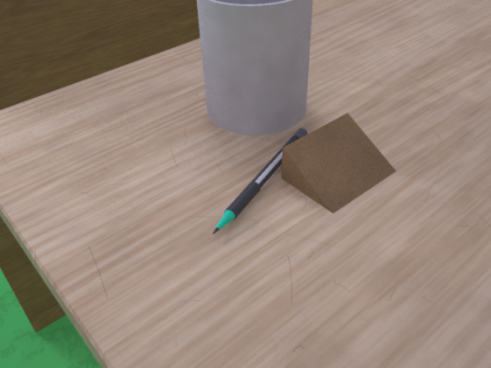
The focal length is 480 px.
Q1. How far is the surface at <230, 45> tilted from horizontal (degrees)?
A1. 90

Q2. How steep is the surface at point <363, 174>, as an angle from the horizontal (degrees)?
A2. 29

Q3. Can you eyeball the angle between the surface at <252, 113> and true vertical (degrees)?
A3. 0

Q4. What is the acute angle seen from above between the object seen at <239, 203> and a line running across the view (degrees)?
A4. 59

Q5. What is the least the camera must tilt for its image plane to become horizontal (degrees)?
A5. 50

